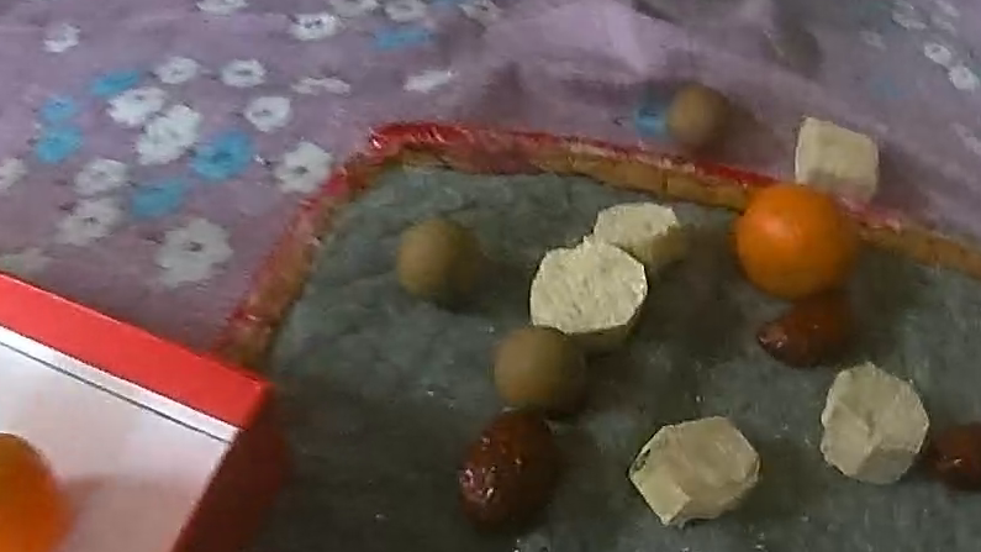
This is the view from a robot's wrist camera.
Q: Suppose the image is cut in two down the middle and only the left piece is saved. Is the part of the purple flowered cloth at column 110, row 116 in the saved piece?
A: yes
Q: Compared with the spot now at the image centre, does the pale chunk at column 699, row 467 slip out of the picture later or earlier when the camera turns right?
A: later
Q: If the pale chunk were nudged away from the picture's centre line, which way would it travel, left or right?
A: right
